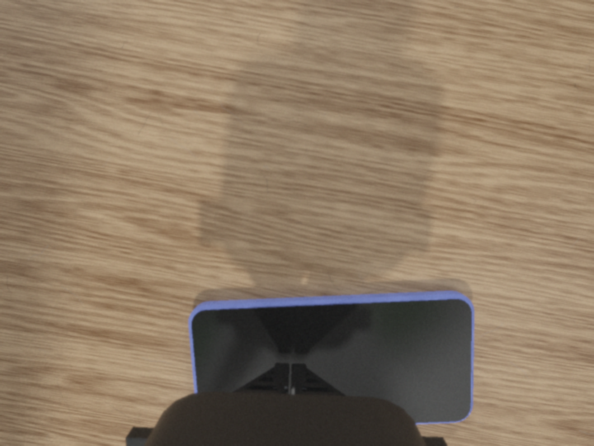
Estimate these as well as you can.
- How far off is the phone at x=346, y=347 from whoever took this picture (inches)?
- Roughly 6.9 inches from the viewpoint.
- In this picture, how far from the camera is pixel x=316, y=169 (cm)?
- Its depth is about 17.2 centimetres.
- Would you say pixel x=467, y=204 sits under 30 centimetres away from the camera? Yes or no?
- Yes.
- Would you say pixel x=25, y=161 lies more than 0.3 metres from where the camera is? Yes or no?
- No.
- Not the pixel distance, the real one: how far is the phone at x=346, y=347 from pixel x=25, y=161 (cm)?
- It's about 18.4 centimetres.
